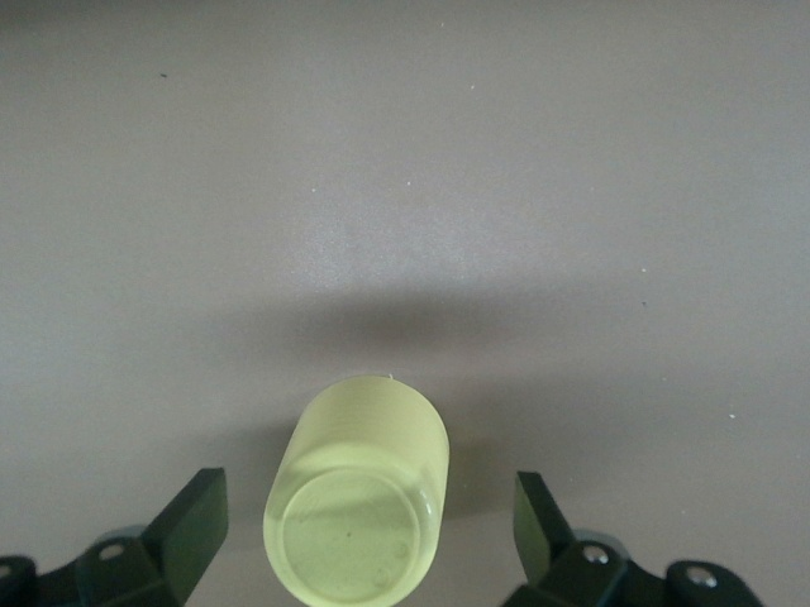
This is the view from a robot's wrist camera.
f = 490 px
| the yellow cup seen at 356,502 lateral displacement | Left by 0.5 cm |
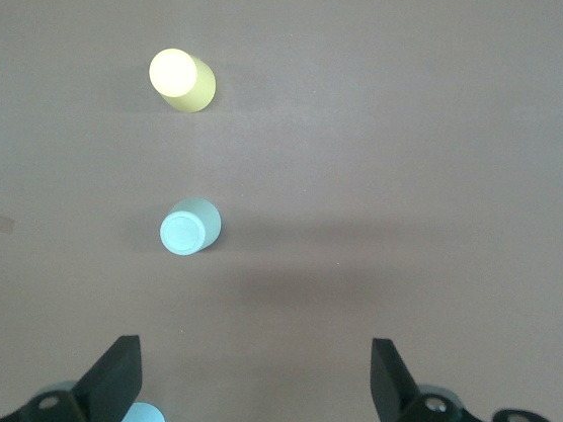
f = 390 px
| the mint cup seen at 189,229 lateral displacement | Left by 10.5 cm |
